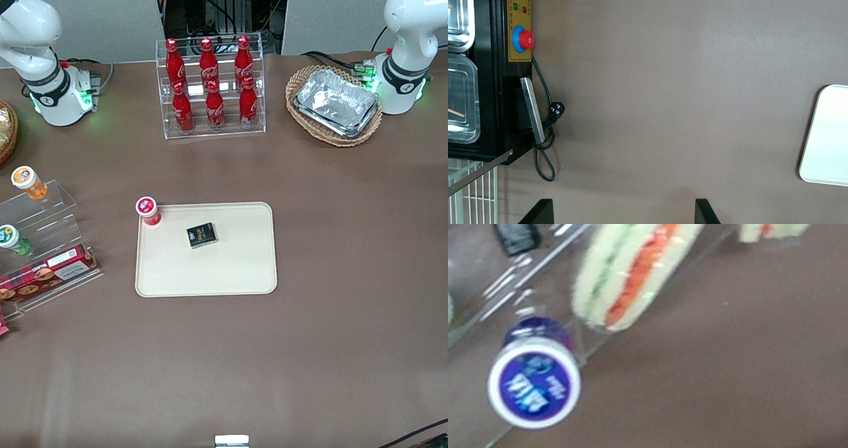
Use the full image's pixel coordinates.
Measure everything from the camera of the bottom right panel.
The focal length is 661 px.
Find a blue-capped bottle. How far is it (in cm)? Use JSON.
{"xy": [533, 385], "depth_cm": 40.1}
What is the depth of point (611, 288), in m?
0.43
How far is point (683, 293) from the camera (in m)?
0.63
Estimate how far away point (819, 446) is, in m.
0.67
